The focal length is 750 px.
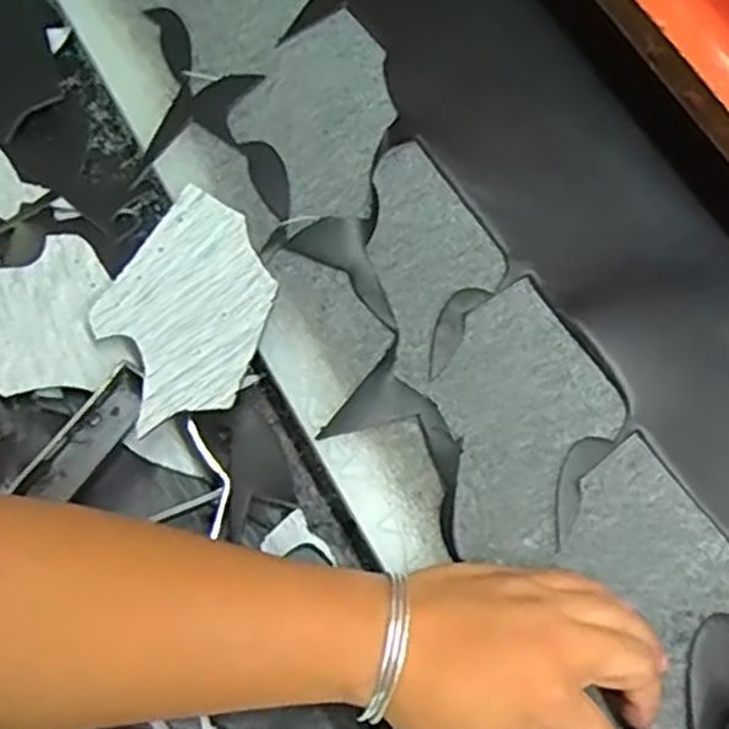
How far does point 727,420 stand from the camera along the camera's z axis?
398mm

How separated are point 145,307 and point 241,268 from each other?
0.058m

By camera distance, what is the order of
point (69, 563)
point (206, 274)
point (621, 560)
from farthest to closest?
point (206, 274) → point (621, 560) → point (69, 563)

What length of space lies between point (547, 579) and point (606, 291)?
16.5cm

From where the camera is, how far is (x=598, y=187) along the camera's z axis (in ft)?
1.458

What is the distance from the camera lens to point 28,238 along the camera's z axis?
44.0 cm

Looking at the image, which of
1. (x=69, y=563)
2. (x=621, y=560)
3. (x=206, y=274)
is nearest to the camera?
(x=69, y=563)

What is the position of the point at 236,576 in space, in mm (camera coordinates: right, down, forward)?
(-55, 91, 323)

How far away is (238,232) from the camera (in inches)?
16.51

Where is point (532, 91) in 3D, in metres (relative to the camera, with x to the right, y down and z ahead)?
(0.103, -0.168, 0.462)

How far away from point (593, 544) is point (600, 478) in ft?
0.113

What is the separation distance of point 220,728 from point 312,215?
27.5 cm

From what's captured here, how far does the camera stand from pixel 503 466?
0.395 metres

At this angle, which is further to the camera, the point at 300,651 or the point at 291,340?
the point at 291,340

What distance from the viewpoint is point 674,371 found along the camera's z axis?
15.99 inches

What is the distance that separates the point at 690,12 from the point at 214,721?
43.4 cm

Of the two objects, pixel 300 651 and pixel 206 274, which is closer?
pixel 300 651

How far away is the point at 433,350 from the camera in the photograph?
41.2 centimetres

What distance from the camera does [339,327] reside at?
0.415 meters

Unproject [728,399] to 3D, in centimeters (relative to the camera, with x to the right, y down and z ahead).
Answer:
(19.4, 1.9, 40.0)

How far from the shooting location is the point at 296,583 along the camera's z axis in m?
0.327

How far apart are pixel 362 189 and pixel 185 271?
0.368 ft
